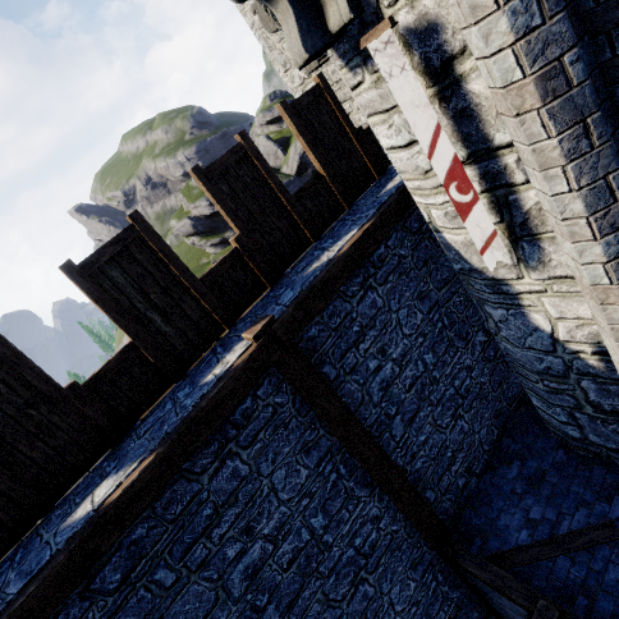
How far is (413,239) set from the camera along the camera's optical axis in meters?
6.59

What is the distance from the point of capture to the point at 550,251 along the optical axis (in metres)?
4.47

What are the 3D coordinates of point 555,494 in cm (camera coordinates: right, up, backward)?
(385, -287, -667)

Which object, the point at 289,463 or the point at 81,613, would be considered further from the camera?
the point at 289,463

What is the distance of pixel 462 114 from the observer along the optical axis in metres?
3.96

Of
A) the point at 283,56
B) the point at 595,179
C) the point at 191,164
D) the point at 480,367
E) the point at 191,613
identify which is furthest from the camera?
the point at 191,164

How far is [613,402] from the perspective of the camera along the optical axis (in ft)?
18.2

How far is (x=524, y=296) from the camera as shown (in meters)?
5.17

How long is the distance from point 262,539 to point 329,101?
21.8ft

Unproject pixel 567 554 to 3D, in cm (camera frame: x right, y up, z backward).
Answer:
(360, -341, -602)

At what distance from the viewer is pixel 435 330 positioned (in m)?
6.91

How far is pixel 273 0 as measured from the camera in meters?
4.03

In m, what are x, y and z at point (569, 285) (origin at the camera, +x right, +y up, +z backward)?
(2.90, 0.28, -4.64)

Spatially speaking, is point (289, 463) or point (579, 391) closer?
point (289, 463)

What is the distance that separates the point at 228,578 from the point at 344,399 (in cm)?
257

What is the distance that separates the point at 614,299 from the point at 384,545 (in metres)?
4.77

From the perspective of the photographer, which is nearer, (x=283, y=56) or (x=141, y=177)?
(x=283, y=56)

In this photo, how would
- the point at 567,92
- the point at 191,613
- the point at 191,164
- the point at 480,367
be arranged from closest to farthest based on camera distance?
1. the point at 567,92
2. the point at 191,613
3. the point at 480,367
4. the point at 191,164

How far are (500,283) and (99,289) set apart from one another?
5.03 meters

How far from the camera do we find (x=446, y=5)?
11.0ft

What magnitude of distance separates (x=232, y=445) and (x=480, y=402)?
4.81m

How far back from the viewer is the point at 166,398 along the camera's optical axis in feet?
17.5

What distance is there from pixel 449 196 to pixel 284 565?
498cm
